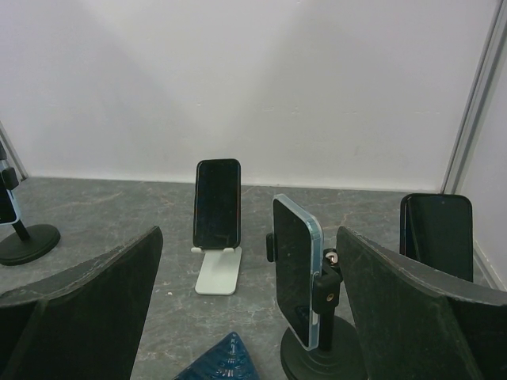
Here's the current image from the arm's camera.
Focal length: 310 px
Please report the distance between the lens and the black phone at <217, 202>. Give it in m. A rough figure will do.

0.50 metres.

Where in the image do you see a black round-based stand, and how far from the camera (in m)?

<317, 356>, 0.38 metres

